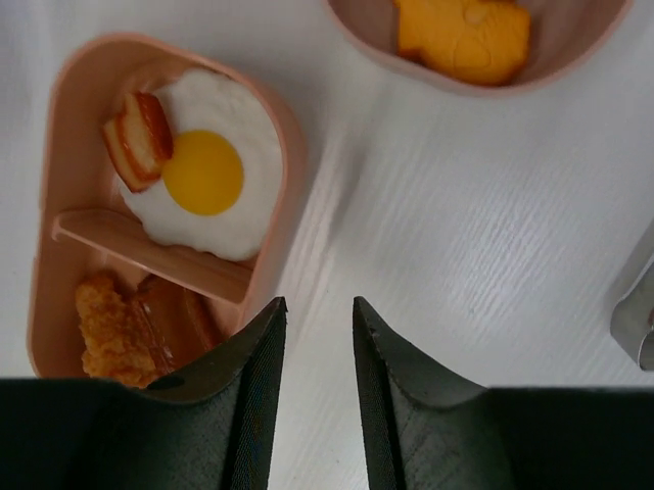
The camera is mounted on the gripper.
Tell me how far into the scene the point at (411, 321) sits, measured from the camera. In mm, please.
205 mm
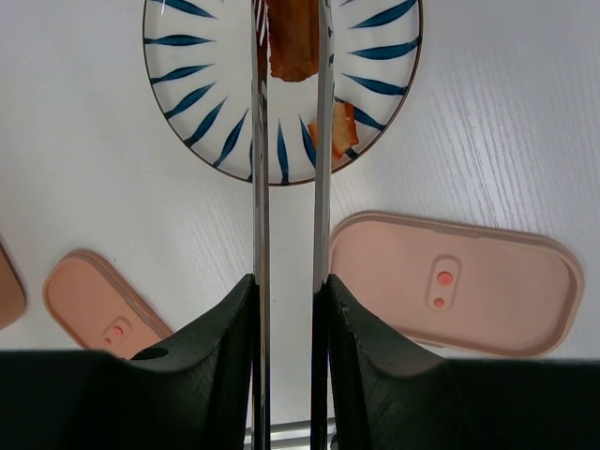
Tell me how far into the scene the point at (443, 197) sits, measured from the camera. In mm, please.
271 mm
